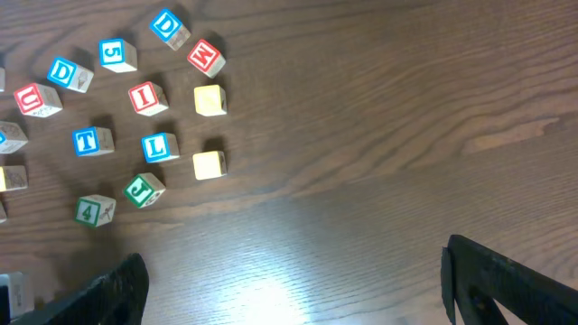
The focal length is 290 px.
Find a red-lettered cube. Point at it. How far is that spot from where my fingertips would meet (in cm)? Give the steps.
Where the fingertips would meet: pixel (285, 268), depth ≈ 9.5 cm
Red-lettered cube: pixel (39, 103), depth ≈ 35.4 cm
Ahead = object depth − fingertip depth = 35.4 − 9.5 = 25.9 cm
Right of the fingertips ≈ -30.1 cm
Down from the fingertips ≈ -10.6 cm
Total distance = √(ahead² + right² + down²) = √(25.9² + (-30.1)² + (-10.6)²) = 41.1 cm
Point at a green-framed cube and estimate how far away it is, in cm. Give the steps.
Location: (145, 189)
Edge pixels: (132, 202), (156, 178)
Apparent size = √((156 − 132)² + (202 − 178)²) = 34 px
Actual size ≈ 3.9 cm
Depth = focal length × actual size ÷ apparent size = 290 × 3.9 ÷ 34 = 33.3 cm
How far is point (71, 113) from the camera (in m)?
0.384
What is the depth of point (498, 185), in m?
0.364
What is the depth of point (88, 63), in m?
0.382
